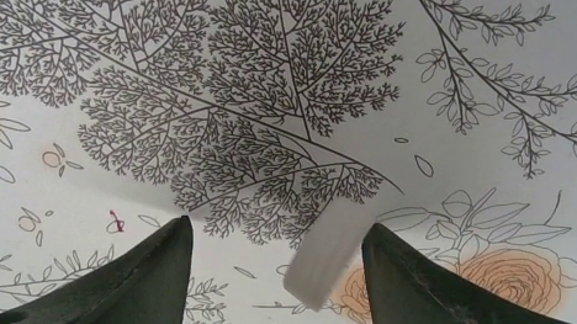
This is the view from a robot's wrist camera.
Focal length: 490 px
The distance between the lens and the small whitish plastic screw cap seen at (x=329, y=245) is 15.8 cm.
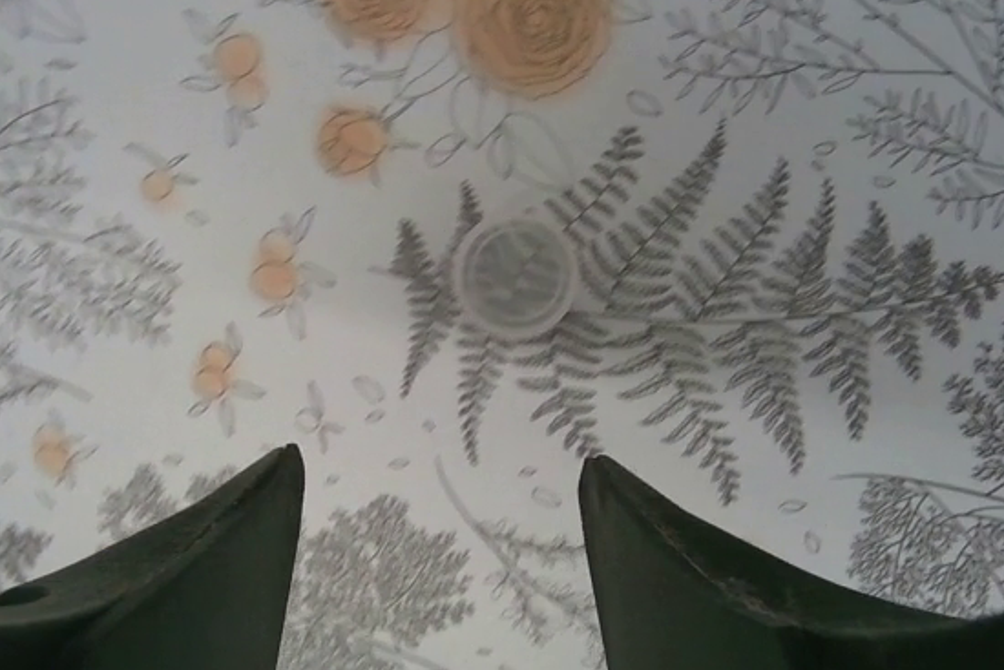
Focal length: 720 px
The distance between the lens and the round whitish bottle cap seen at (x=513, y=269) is 19.6 cm.
